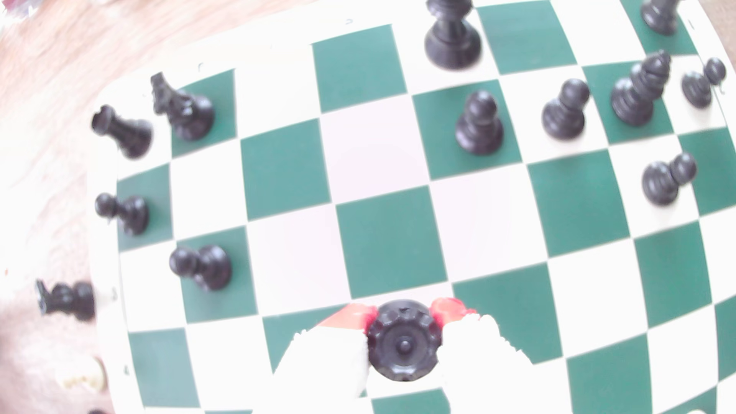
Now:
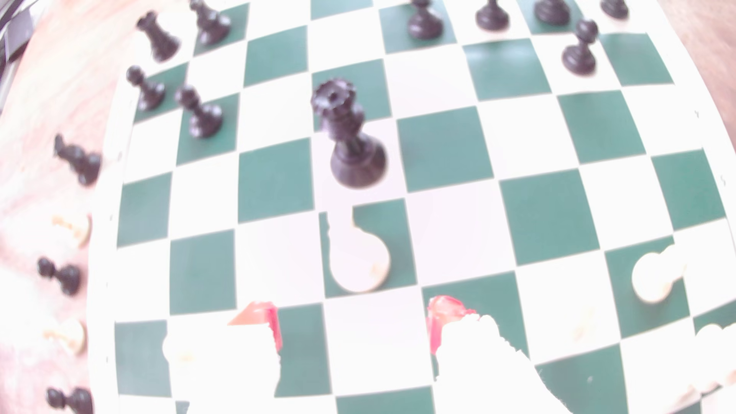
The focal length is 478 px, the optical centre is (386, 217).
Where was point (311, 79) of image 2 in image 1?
[336, 214]
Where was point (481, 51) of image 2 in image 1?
[551, 173]
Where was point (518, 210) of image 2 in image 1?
[581, 387]
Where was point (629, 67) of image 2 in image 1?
[708, 184]
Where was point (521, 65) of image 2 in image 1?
[598, 195]
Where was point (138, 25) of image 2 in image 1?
[95, 126]
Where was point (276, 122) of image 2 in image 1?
[301, 277]
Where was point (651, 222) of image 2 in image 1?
[699, 377]
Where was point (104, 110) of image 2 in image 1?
[80, 217]
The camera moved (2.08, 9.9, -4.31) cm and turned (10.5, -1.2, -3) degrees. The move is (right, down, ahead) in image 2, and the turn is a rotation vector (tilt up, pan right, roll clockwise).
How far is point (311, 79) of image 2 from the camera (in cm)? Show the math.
Same point in image 1: (336, 214)
Lens distortion: too large to triangulate
Depth ~ 22.2 cm
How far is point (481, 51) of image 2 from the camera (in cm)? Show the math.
Same point in image 1: (551, 173)
Lens distortion: too large to triangulate
Depth ~ 21.4 cm
